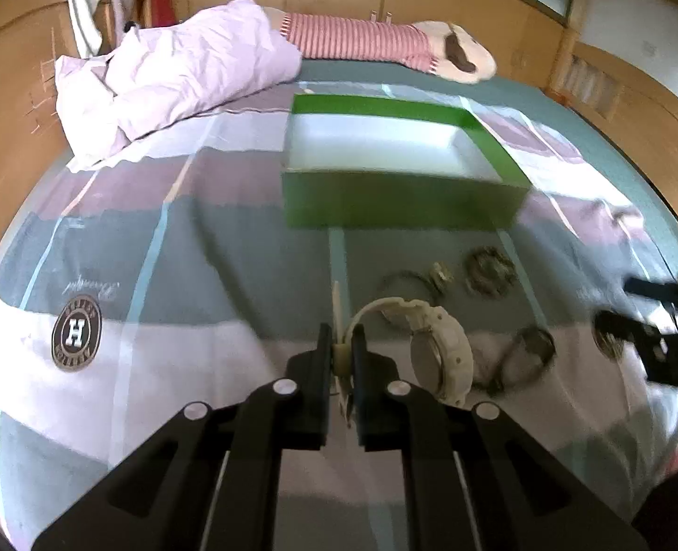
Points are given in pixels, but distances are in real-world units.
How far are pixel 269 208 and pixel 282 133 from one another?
18.1 centimetres

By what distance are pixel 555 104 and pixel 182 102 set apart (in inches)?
60.01

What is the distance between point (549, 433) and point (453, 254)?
210 millimetres

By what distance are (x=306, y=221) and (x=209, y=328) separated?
0.139m

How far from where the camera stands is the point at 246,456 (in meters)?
0.051

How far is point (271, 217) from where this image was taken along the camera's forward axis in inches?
11.65

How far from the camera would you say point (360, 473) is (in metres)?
0.165

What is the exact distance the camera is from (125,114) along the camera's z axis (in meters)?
0.322

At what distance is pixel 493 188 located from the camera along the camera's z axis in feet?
0.841

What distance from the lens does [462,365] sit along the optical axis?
107 millimetres

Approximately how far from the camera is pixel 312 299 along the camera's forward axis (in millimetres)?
245

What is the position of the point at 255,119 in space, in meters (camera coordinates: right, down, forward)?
(-0.147, -0.270, 0.433)

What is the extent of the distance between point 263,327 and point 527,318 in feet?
0.830

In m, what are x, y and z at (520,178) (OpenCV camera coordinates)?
(0.215, -0.111, 0.276)

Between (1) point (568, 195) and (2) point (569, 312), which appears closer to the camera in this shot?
(2) point (569, 312)

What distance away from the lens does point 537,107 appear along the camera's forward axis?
0.765 m

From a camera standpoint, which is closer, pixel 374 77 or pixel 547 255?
pixel 547 255

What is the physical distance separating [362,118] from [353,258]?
24.0 centimetres

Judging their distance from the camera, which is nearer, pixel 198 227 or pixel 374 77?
pixel 198 227

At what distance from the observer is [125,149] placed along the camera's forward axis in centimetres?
36.5

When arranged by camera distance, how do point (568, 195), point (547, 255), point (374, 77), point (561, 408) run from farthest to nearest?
point (374, 77) → point (568, 195) → point (547, 255) → point (561, 408)

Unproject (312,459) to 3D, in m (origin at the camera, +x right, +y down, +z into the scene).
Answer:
(-0.018, 0.127, 0.169)

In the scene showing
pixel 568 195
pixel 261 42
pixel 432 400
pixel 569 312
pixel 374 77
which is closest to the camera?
pixel 432 400
